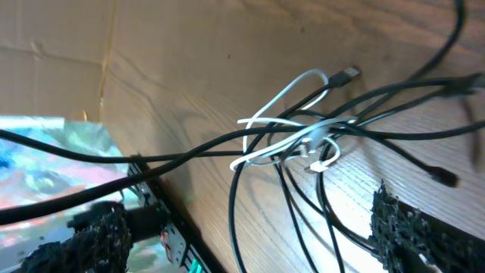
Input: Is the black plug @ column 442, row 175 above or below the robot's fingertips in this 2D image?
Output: above
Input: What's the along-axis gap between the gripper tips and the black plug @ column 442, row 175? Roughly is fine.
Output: 4 inches
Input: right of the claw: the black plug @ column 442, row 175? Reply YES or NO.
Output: YES
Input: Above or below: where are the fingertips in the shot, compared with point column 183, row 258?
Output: above
